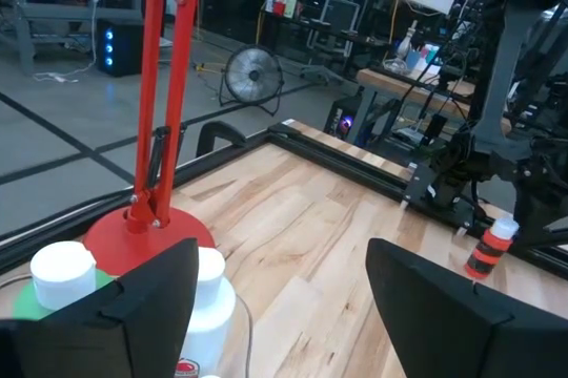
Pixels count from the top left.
Does the hand show up to the left of the white cap at (63, 261) in the frame? True or false? False.
Down or up — which way should the gripper shift in the frame to approach the tall white bottle? down
Determine whether the tall white bottle must be displaced right or left in the image frame to align with the gripper. right
